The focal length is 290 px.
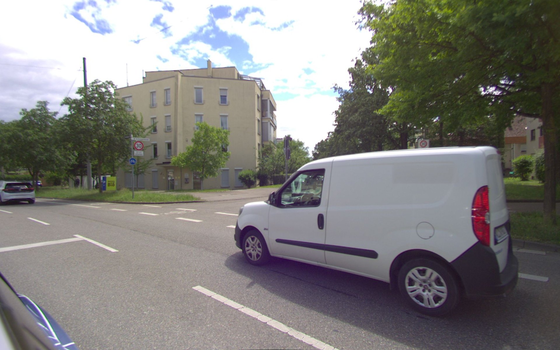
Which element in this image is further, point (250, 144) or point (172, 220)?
point (250, 144)

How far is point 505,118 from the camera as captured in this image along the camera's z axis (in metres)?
9.22

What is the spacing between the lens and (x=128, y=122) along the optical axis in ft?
77.1

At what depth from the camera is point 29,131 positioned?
26.9 metres

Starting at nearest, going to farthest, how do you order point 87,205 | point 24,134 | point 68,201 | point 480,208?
point 480,208
point 87,205
point 68,201
point 24,134

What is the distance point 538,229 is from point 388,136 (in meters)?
39.7

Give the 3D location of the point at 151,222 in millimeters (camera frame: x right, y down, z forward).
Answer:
(-4293, 1630, 10059)

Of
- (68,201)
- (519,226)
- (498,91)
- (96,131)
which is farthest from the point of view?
(68,201)

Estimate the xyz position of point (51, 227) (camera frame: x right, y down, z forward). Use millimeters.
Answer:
(-7220, 1671, 9377)

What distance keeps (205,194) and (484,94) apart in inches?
658

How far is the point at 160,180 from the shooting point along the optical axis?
108 ft

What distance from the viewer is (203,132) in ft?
84.8

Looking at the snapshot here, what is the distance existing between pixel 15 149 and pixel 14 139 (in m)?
1.10

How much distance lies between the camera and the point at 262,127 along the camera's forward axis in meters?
37.7

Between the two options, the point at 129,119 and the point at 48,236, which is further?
the point at 129,119

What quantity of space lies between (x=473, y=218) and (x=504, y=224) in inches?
9.5

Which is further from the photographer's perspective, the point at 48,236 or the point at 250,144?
the point at 250,144

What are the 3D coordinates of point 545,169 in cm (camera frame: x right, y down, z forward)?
(231, -4, 249)

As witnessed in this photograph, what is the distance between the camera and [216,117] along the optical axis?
3240 centimetres

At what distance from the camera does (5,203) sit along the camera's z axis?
17115 mm

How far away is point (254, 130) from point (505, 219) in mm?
31669

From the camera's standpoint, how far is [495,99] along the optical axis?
28.7 feet

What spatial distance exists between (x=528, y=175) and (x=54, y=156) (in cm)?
3491
